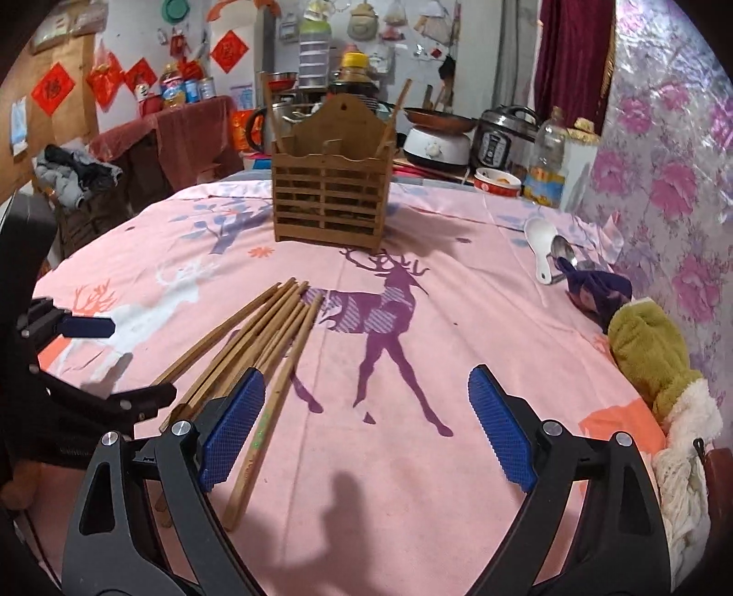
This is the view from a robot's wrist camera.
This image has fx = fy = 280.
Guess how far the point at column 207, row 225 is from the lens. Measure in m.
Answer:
0.371
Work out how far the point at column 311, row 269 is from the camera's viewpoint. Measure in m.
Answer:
0.304
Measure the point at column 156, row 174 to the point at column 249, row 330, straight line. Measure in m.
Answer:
2.063
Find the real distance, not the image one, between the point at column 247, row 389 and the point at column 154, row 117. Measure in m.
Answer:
1.802
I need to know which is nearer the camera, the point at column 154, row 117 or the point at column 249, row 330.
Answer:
point at column 249, row 330
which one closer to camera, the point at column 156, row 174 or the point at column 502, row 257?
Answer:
point at column 502, row 257
